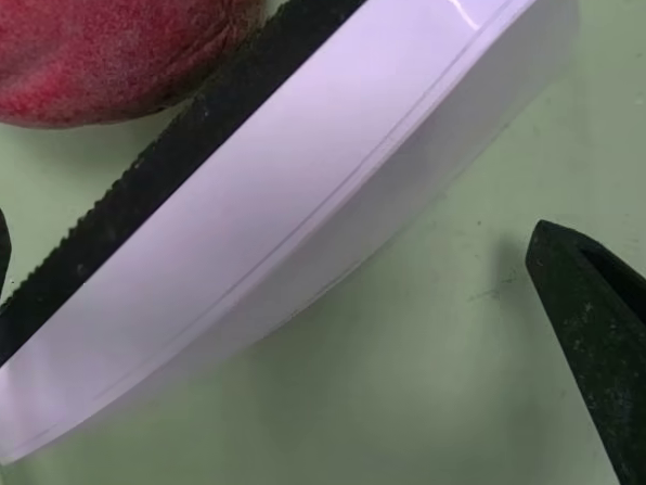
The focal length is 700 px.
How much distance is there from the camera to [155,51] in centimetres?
10.8

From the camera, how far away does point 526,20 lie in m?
0.095

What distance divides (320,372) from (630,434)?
0.084 metres

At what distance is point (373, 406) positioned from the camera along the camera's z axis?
17.1 centimetres

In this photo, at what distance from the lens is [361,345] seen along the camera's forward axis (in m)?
0.168

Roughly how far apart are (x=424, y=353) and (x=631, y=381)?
0.068m

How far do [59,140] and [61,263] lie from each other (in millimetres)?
65

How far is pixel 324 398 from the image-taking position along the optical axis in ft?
0.570

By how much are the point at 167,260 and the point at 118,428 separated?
0.106 metres

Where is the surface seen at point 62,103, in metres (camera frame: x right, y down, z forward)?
(-0.042, -0.022, 0.109)

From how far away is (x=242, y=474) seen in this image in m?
0.186

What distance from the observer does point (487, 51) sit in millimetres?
91

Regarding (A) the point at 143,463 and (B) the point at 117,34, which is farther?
(A) the point at 143,463

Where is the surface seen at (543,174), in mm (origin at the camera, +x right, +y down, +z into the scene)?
(43, -14, 149)

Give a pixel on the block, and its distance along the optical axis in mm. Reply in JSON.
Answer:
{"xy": [286, 181], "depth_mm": 98}

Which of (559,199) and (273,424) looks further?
(273,424)

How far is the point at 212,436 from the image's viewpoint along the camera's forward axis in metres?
0.184

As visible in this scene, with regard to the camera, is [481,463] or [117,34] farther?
[481,463]
